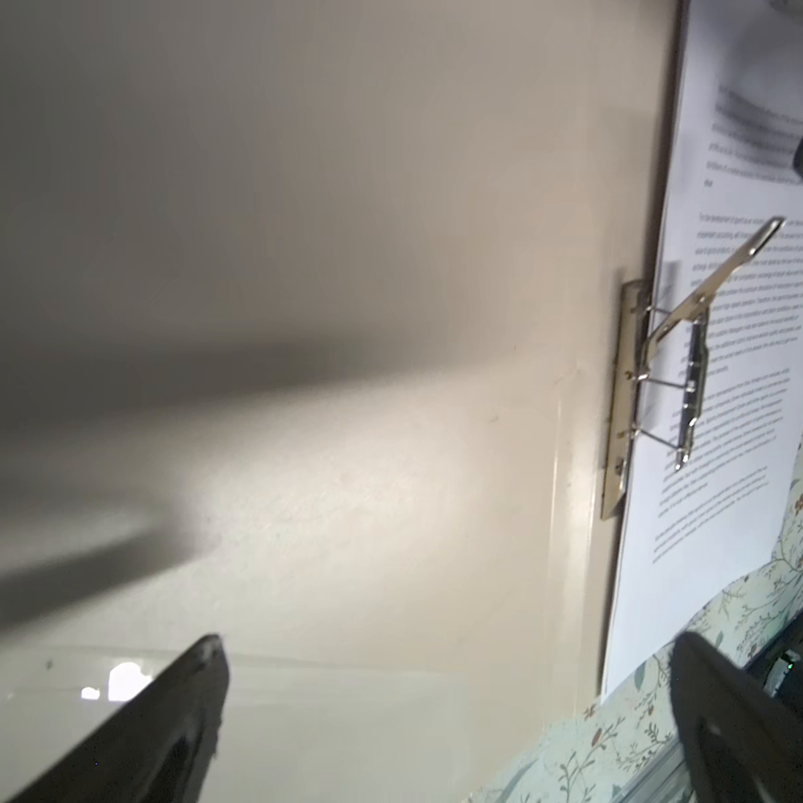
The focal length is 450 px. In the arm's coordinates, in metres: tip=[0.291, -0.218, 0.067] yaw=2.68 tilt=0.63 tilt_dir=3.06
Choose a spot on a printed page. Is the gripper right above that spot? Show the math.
Printed page: at (770, 76)
Going straight down, the gripper lands at: (347, 547)
Offset right in the picture ~ 0.209 m
Offset up in the picture ~ 0.157 m
Picture right, in the arm's axes = (cos(yaw), sin(yaw)) = (cos(2.68), sin(2.68)) = (-0.895, 0.445)
Picture up, in the arm's axes = (-sin(yaw), cos(yaw)) = (-0.445, -0.895)
Move = offset right * picture right + offset up * picture up = 0.209 * (-0.895, 0.445) + 0.157 * (-0.445, -0.895) = (-0.257, -0.048) m
New position = tip + move = (0.291, -0.218) + (-0.257, -0.048) = (0.034, -0.266) m
Length of the move = sqrt((-0.257)**2 + (-0.048)**2) = 0.261 m
Lined up (within 0.02 m)? 0.261 >= 0.02, so no
